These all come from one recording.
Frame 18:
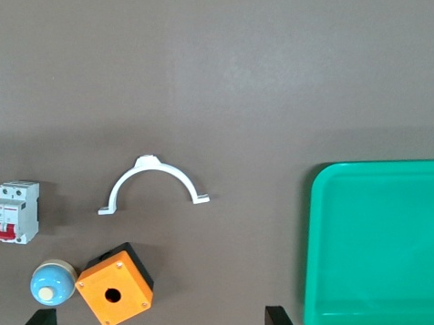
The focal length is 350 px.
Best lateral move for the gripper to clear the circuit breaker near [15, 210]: right.
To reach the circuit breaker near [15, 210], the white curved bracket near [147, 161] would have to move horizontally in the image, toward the left.
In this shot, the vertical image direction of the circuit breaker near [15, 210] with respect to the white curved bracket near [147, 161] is down.
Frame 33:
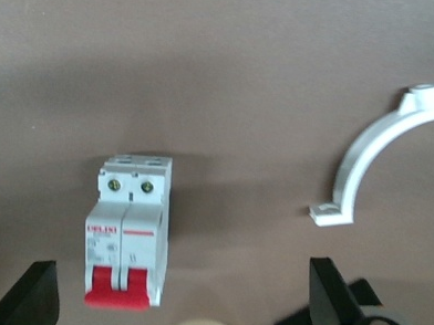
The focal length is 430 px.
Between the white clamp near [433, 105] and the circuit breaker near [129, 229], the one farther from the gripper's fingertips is the white clamp.
